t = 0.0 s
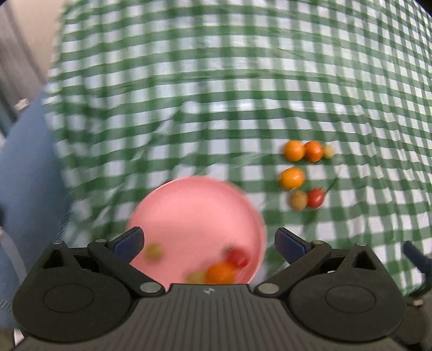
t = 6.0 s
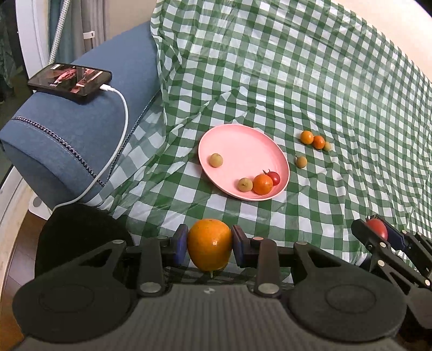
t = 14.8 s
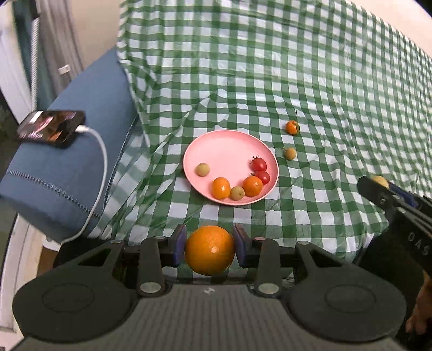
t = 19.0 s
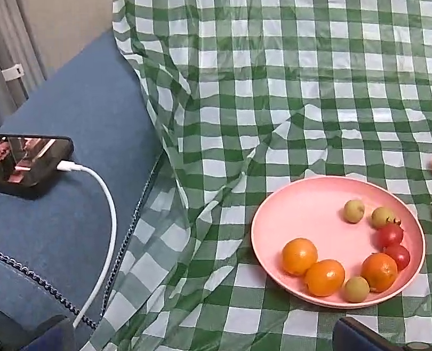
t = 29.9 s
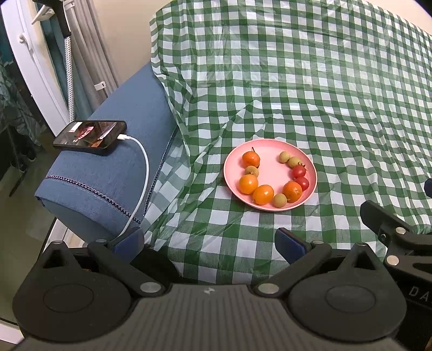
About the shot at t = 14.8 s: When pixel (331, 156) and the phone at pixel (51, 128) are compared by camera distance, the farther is pixel (331, 156).
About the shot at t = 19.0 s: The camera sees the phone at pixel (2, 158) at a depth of 13.4 in.
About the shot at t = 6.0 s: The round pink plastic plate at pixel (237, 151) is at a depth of 16.9 in.
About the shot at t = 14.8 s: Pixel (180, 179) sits 15.7 in from the camera.
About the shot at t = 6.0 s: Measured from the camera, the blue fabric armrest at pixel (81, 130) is 8.7 in away.
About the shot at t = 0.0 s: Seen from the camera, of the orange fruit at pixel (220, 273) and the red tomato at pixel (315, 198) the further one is the red tomato.
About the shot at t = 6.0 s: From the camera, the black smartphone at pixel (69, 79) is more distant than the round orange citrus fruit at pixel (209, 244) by 4.0 in.
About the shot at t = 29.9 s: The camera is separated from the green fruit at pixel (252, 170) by 15.5 in.
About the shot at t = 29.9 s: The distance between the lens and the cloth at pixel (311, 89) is 22.4 in.
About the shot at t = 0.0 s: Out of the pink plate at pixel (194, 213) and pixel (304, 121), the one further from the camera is pixel (304, 121).
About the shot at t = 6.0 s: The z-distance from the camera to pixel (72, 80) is 8.8 in.
